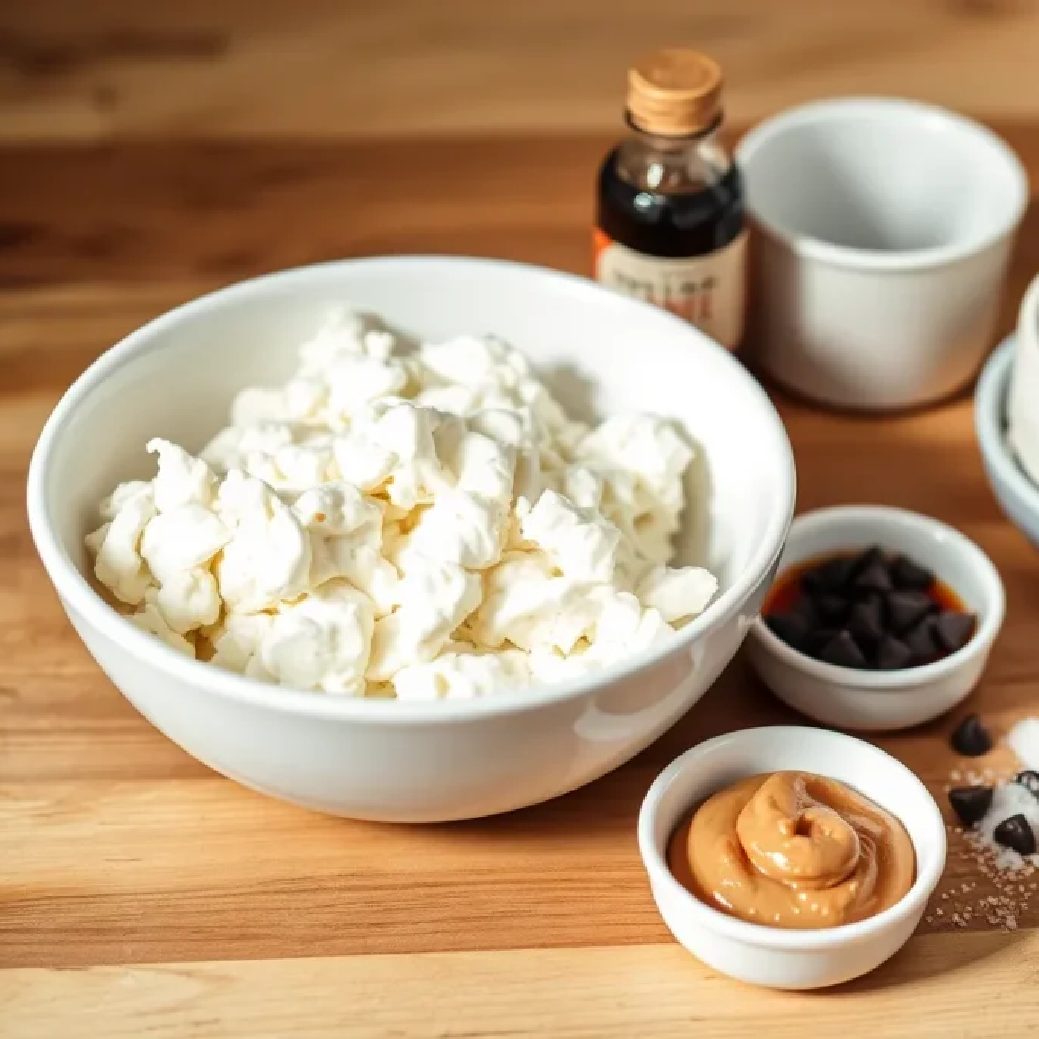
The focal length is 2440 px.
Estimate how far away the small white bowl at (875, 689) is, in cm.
67.6
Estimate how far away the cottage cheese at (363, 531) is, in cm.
62.4
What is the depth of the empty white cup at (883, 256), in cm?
78.6
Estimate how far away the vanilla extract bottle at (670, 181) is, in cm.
73.3
